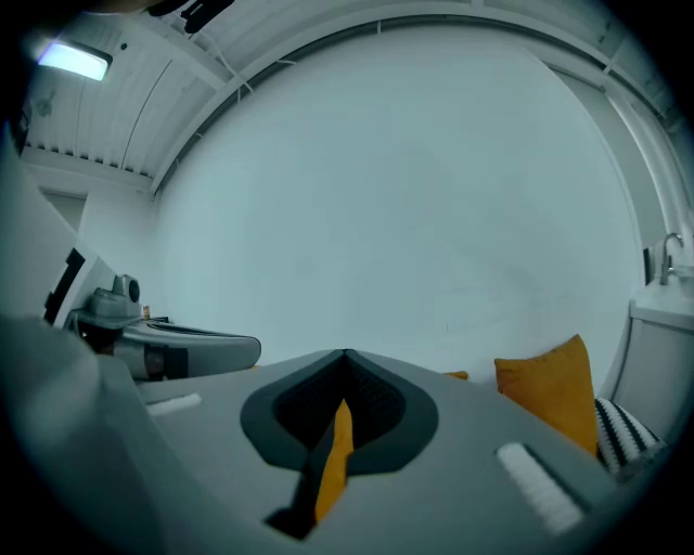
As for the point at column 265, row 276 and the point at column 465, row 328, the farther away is the point at column 265, row 276.
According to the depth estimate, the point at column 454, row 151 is 38.9 centimeters from the camera.
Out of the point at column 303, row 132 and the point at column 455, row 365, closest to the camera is the point at column 455, row 365.
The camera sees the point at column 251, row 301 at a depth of 63.4 centimeters.
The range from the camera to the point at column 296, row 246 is 56.1 centimeters.
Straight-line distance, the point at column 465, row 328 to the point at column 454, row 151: 53.2 centimeters.
